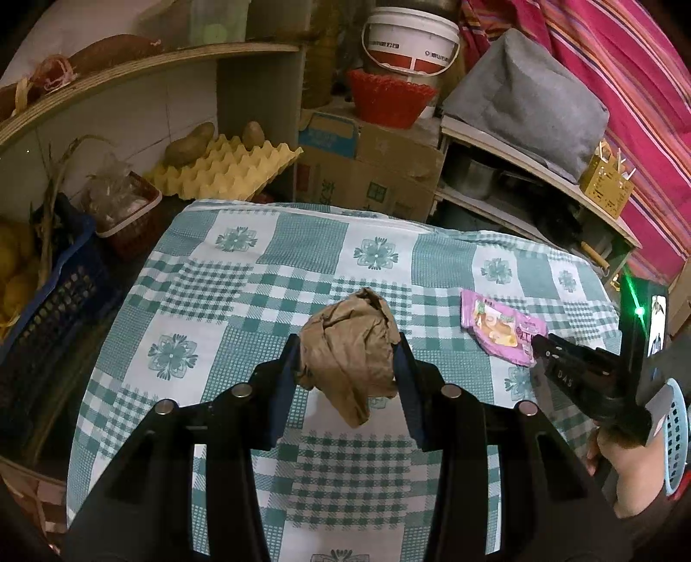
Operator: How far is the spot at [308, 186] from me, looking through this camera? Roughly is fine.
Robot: 69 centimetres
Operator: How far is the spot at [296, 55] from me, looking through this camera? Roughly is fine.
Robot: 43 centimetres
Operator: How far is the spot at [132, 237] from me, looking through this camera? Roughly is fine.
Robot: 30 centimetres
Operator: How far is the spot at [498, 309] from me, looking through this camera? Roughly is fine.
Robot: 24 centimetres
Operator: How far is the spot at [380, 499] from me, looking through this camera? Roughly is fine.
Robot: 13 centimetres
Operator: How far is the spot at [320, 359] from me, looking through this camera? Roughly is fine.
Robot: 10 centimetres
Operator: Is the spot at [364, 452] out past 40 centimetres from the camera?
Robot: No
